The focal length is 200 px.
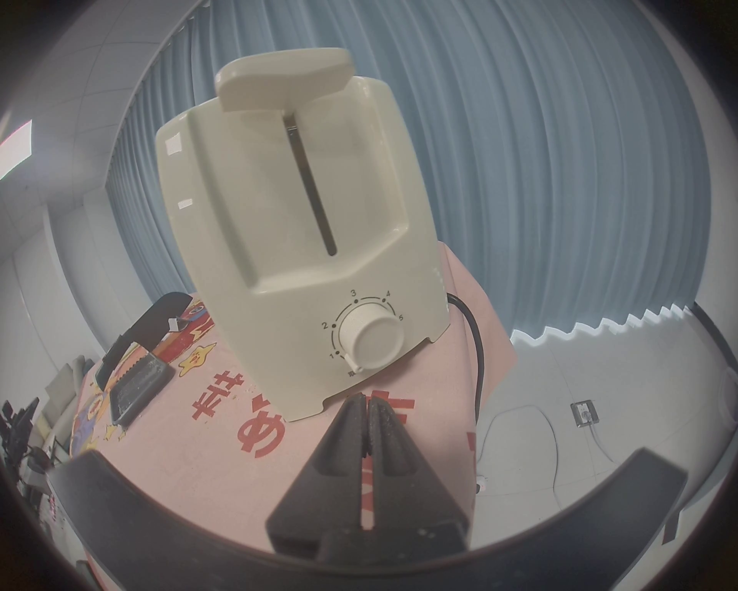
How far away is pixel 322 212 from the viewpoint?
7.9 centimetres

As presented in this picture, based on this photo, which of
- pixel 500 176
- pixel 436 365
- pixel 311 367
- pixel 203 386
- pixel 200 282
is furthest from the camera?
pixel 500 176

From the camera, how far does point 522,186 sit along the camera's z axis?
602 millimetres

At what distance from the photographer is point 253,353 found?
0.079m

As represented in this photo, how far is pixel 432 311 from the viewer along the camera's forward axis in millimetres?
119

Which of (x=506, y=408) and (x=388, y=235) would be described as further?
(x=506, y=408)

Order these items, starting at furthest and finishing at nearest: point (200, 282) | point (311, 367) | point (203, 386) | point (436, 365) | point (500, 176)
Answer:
point (500, 176)
point (203, 386)
point (436, 365)
point (311, 367)
point (200, 282)

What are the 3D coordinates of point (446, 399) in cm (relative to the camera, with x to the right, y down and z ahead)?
(4.0, 5.4, 9.2)

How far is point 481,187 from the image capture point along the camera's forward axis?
0.668 m

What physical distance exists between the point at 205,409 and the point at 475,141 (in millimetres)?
971

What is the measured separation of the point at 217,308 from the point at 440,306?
0.121 m

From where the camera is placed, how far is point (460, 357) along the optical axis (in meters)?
0.115

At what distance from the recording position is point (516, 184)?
0.603 m

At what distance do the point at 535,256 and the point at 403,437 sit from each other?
100.1 centimetres

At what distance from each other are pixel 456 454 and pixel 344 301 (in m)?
0.083

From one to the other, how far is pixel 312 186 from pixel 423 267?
6.8 cm

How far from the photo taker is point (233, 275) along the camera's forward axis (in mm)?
68

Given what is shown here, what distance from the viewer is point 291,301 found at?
7.9cm

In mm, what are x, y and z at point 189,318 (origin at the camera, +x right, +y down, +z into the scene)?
(-402, 52, 350)

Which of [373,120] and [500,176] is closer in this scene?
[373,120]

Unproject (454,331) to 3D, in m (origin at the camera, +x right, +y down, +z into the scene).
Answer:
(0.061, 0.026, 0.135)

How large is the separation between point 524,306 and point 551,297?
5.61 inches
